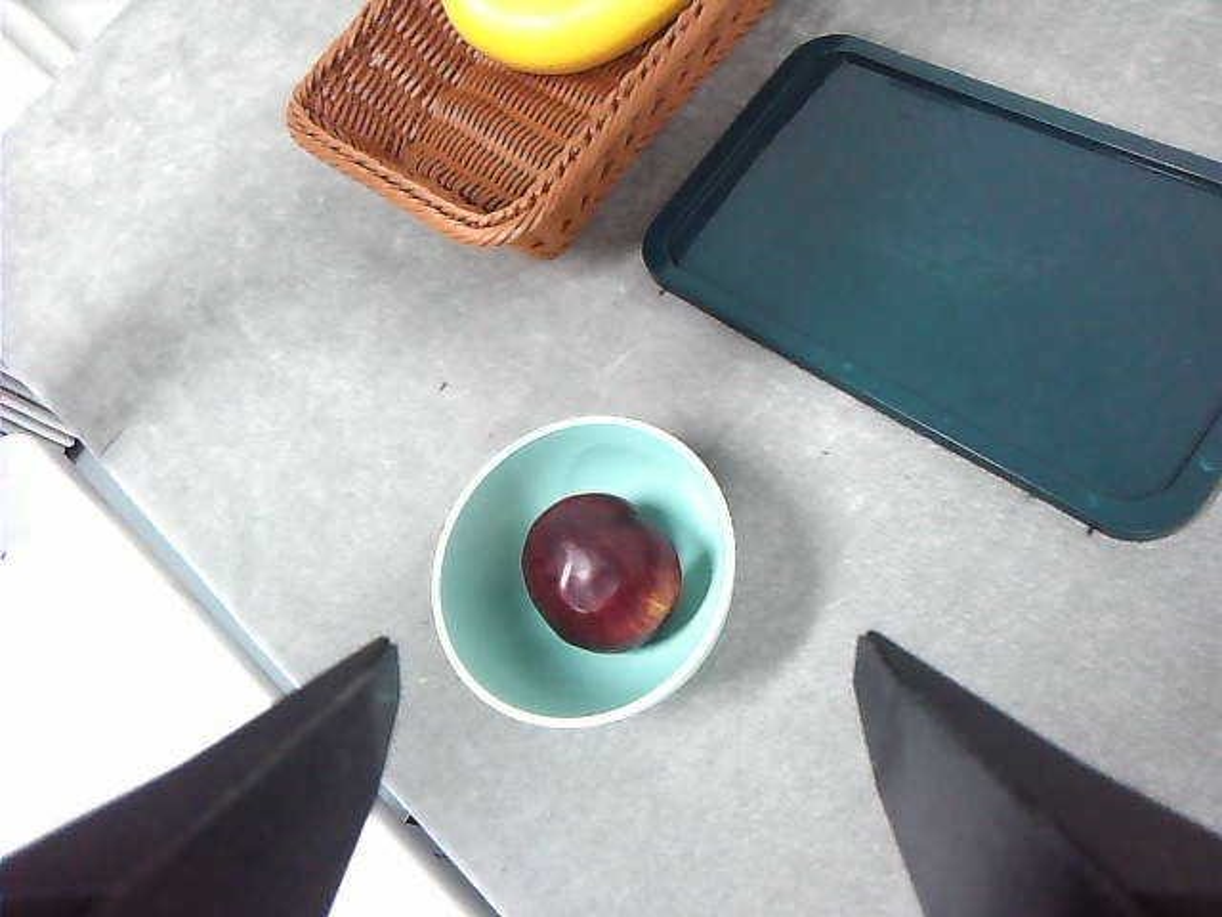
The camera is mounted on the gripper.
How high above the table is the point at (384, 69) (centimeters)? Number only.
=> 3.9
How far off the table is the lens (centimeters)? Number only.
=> 34.9
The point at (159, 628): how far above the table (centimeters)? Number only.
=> 0.0
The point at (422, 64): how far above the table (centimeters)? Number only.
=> 2.7
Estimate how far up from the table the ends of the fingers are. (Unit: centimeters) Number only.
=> 23.0
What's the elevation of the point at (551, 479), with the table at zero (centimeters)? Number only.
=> 3.2
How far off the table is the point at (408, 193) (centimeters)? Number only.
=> 6.2
